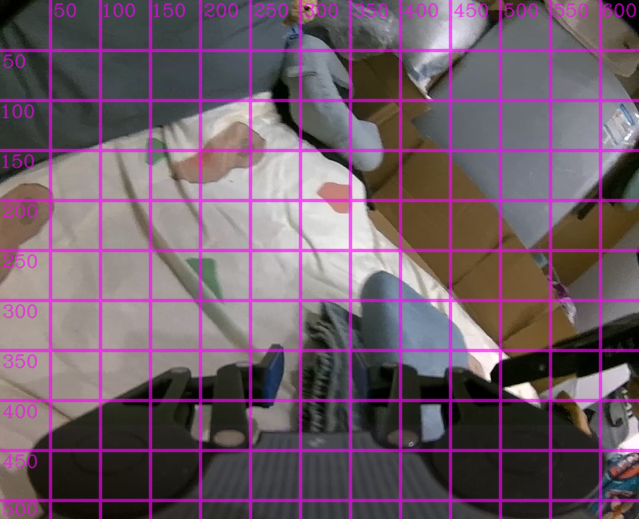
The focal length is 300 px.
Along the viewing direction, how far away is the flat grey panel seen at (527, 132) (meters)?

About 0.466 metres.

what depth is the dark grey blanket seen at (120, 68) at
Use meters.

About 0.194 metres.

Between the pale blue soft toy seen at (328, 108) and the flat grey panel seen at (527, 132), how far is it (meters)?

About 0.461 metres.

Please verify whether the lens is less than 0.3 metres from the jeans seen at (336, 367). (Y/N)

Y.

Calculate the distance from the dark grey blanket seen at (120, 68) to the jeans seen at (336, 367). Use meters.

About 0.370 metres.

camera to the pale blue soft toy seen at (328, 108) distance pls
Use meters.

About 0.403 metres.

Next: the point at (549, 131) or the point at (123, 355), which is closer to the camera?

The point at (123, 355).

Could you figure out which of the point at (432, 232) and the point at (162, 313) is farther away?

The point at (432, 232).

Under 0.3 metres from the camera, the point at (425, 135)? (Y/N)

N.

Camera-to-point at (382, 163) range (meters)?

About 0.626 metres.

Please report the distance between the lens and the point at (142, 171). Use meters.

About 0.277 metres.

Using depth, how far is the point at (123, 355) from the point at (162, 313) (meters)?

About 0.049 metres.

